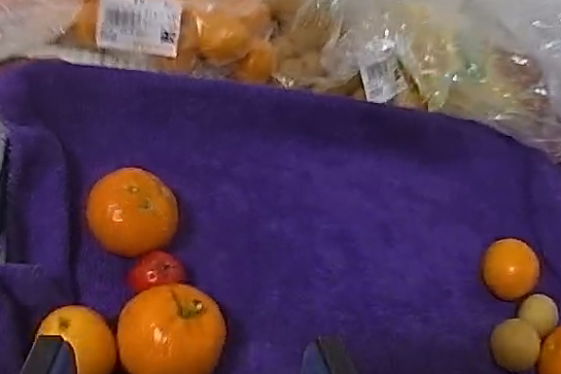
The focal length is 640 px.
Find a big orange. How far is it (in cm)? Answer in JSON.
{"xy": [174, 330], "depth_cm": 23.6}
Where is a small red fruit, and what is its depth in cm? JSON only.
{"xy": [156, 269], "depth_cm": 27.6}
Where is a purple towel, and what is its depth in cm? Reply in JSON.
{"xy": [328, 217], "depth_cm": 34.8}
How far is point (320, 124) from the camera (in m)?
0.377
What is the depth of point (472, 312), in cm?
31.8
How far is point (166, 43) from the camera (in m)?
0.404
